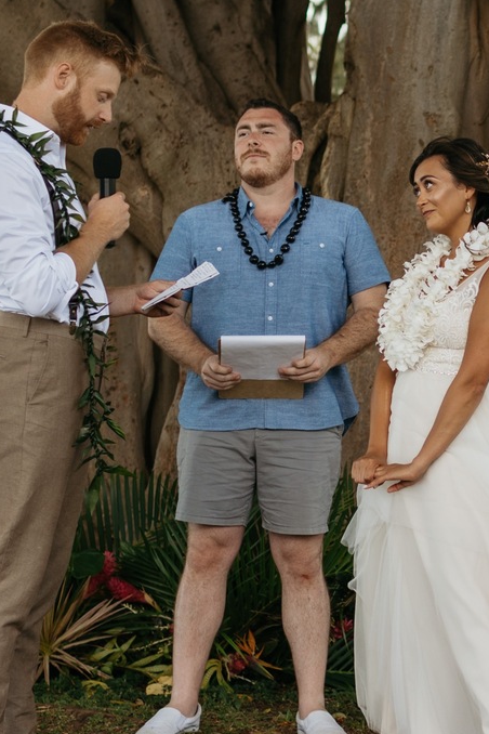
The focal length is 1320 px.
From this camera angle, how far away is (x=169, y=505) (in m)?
6.55

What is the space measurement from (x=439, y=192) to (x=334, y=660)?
222cm

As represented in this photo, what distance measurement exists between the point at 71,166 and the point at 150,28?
3.32 ft

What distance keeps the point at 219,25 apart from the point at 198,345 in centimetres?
373

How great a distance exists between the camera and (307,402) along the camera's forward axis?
4.88 meters

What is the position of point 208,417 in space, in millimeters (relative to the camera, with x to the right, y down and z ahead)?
(-134, 186, 4917)

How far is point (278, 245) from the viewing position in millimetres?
5043

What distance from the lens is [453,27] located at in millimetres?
6935

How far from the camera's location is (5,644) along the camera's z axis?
3.83 m

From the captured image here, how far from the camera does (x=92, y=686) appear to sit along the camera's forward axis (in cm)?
568

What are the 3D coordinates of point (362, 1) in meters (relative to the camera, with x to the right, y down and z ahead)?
(0.64, -1.97, 7.14)

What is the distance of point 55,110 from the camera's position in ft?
13.2

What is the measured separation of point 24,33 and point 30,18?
90 mm

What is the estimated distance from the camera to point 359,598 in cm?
467

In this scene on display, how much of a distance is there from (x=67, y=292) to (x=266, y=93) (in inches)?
177

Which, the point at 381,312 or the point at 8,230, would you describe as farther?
the point at 381,312

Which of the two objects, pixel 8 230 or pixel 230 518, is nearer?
pixel 8 230

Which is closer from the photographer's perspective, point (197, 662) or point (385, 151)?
point (197, 662)

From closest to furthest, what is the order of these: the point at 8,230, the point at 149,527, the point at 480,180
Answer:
the point at 8,230, the point at 480,180, the point at 149,527

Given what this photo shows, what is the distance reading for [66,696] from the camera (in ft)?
18.2

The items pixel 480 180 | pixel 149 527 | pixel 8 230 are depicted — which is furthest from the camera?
pixel 149 527

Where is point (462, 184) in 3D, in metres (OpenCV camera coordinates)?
(0.74, -0.62, 4.51)

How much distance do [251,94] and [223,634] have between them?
3564mm
